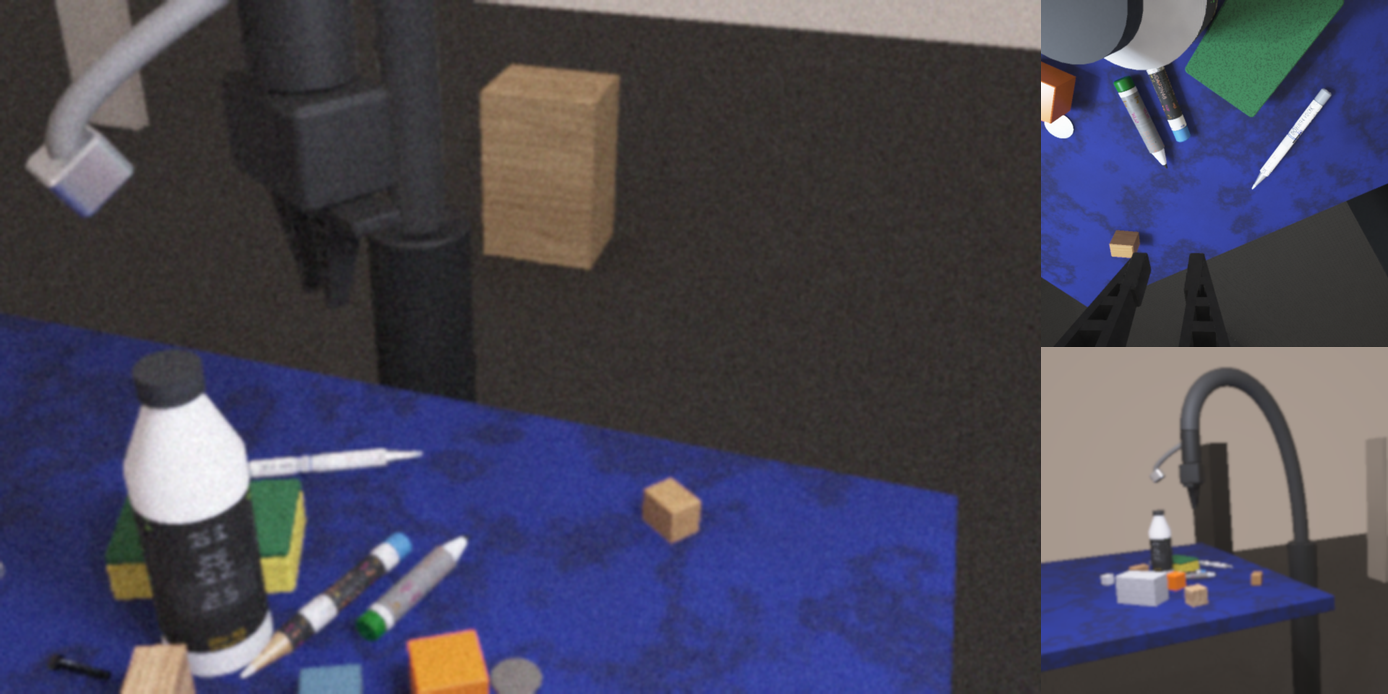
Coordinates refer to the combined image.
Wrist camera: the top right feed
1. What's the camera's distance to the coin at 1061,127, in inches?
10 in
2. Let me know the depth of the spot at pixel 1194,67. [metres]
0.20 m
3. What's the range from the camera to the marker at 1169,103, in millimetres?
231 mm
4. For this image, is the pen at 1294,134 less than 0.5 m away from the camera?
yes
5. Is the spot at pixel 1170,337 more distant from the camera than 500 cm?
no
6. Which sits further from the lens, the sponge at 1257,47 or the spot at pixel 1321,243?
the spot at pixel 1321,243
